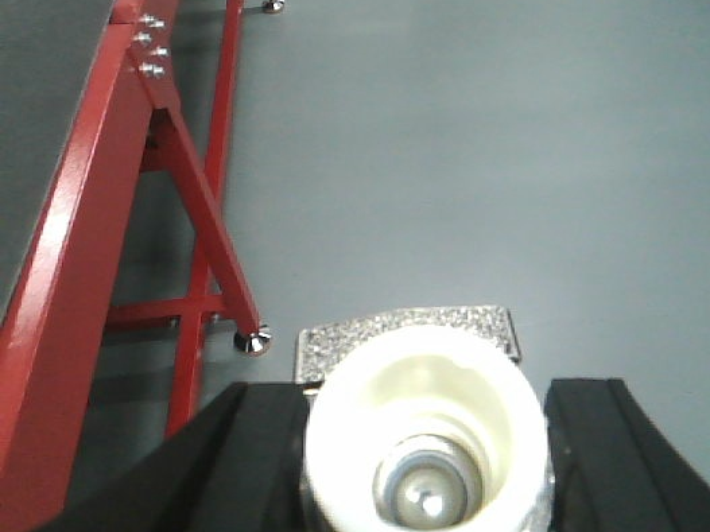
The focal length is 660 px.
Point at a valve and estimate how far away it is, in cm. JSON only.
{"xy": [425, 457], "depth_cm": 13.8}
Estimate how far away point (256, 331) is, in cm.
143.9
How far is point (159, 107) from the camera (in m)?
0.872
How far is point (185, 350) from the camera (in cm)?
144.1
